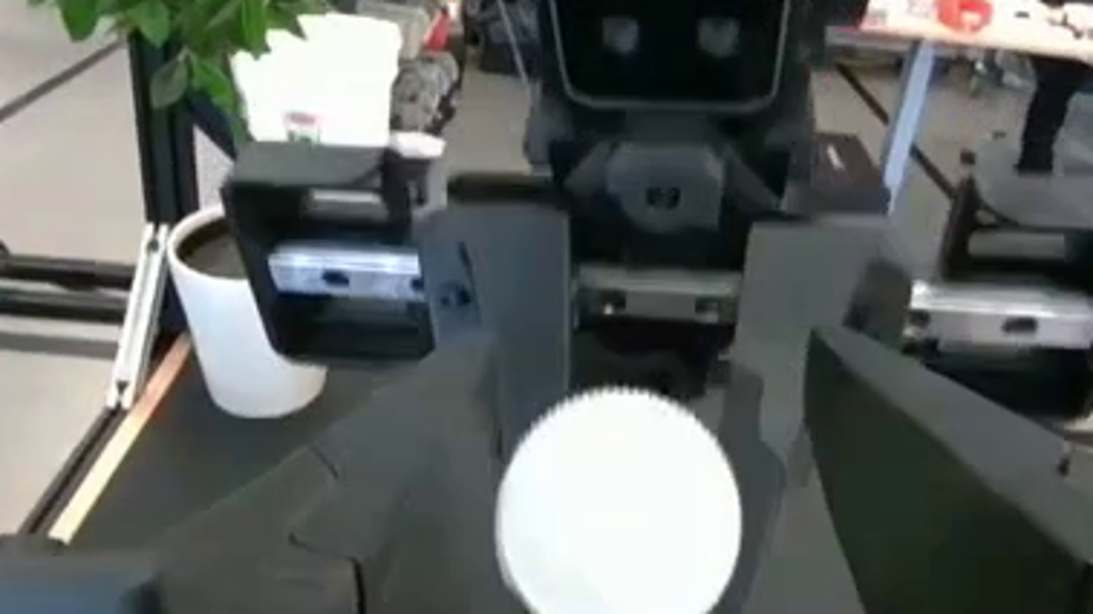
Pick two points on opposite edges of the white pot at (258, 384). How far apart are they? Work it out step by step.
Physical span ≈ 16.7 cm
Edge pixels: (170, 231), (287, 413)
Apparent span = √((287 - 170)² + (413 - 231)²) = 216 px
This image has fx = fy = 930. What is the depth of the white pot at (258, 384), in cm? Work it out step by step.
Distance = focal length × physical span / apparent span = 930 × 16.7 / 216 = 71.9 cm
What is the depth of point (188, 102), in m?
0.73
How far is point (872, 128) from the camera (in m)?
3.84
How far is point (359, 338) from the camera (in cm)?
22.3
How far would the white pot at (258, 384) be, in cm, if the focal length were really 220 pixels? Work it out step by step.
Distance = focal length × physical span / apparent span = 220 × 16.7 / 216 = 17.0 cm
